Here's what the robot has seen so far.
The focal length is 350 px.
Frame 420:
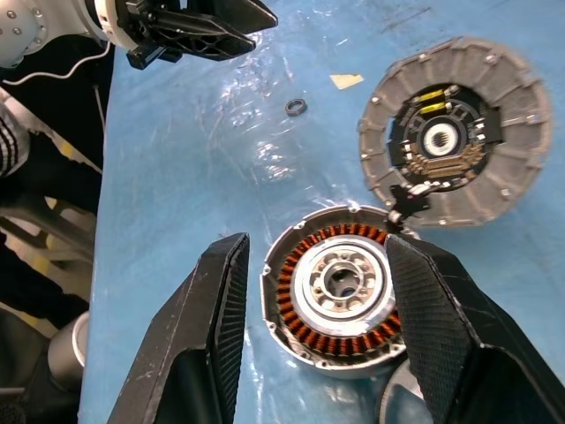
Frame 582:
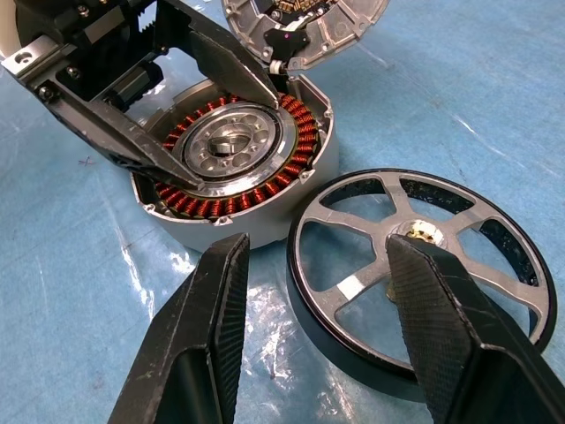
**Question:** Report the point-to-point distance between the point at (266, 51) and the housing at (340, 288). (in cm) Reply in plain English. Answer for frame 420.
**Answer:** Around 33.0 centimetres.

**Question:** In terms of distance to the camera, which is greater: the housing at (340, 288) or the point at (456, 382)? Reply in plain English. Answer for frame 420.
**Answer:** The housing at (340, 288), I'd say.

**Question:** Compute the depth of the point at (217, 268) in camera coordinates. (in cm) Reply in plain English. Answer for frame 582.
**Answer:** Roughly 7.8 centimetres from the viewpoint.

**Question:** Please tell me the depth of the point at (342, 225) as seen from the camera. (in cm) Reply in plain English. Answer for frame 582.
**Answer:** It's 12.8 centimetres away.

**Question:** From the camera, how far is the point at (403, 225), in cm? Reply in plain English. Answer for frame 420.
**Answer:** Estimated at 19.6 centimetres.

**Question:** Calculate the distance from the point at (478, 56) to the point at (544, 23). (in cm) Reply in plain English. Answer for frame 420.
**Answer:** Straight line: 21.2 centimetres.

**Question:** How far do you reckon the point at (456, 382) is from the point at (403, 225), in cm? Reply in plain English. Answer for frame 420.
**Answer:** That's roughly 13.7 centimetres.

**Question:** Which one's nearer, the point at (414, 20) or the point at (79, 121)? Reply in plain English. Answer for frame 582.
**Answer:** The point at (79, 121) is closest.

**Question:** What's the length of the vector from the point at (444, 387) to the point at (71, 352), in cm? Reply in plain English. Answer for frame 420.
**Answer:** I'd say 36.9 centimetres.

